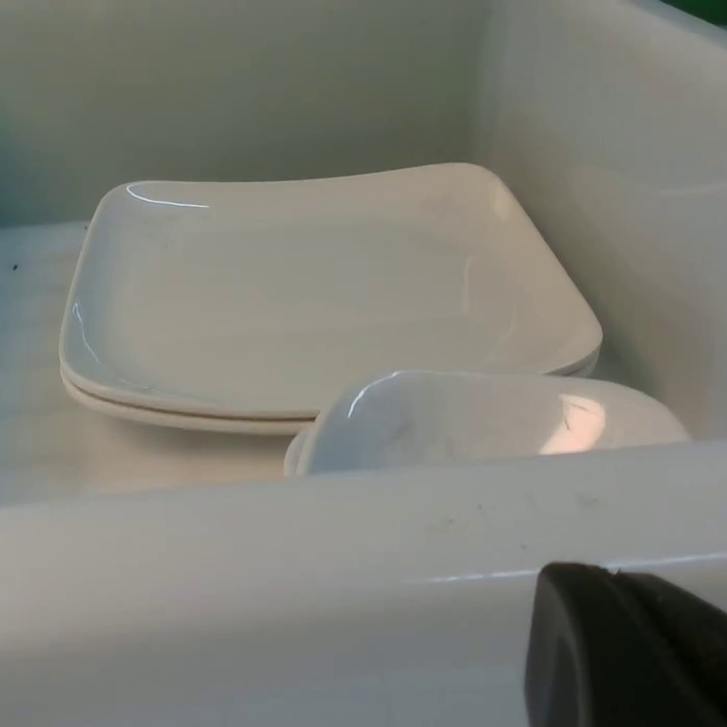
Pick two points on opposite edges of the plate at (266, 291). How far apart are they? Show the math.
True span ≈ 23.9 cm
Edges: (66, 310), (570, 280)
Span in pixels = √((570 - 66)² + (310 - 280)²) = 505 px
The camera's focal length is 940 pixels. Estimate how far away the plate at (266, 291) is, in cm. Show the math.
Distance from the camera = focal length × true span / span in pixels = 940 × 23.9 / 505 = 44.5 cm
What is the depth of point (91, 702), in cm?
14.0
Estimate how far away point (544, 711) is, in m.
0.109
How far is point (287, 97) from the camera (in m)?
0.573
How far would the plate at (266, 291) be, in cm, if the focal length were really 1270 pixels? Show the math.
Distance from the camera = focal length × true span / span in pixels = 1270 × 23.9 / 505 = 60.1 cm
